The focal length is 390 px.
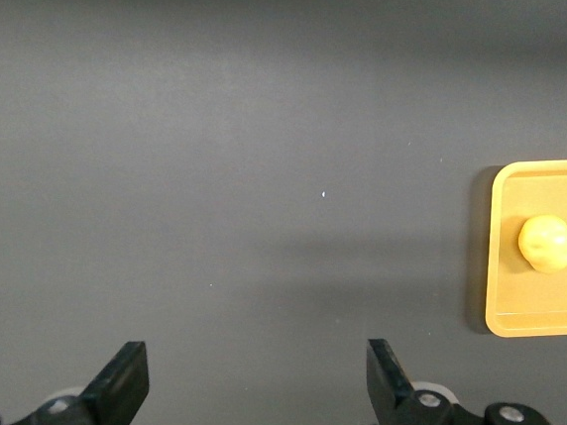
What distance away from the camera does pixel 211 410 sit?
618 mm

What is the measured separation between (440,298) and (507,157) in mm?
234

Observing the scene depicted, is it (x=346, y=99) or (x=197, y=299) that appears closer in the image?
(x=346, y=99)

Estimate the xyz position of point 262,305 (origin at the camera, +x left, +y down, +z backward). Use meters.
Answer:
(0.033, 0.145, -0.593)

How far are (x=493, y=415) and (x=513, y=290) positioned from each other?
22.94 inches

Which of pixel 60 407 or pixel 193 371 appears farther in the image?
pixel 193 371

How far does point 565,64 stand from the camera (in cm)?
54.4

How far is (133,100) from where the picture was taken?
0.545 meters

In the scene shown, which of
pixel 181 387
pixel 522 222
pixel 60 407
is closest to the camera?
pixel 60 407

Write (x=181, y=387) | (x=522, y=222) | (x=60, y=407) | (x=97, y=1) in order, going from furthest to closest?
(x=181, y=387), (x=522, y=222), (x=97, y=1), (x=60, y=407)

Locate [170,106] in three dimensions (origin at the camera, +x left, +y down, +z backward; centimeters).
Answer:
(16.1, -15.0, -54.7)

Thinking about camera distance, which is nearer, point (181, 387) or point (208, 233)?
point (208, 233)

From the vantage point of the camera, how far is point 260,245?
57.8 cm

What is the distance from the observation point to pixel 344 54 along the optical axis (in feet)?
1.770

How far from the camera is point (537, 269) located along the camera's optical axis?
1.850ft

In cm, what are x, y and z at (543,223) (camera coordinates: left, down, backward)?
(-36.7, 1.6, -53.7)

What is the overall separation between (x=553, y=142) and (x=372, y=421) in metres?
0.517

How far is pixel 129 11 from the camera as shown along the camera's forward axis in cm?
52.7

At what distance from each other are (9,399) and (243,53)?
65.9 cm

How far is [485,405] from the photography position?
0.622 m

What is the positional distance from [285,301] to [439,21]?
0.459 m

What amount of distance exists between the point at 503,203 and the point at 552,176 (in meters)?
0.081

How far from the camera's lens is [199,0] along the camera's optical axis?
0.527 meters
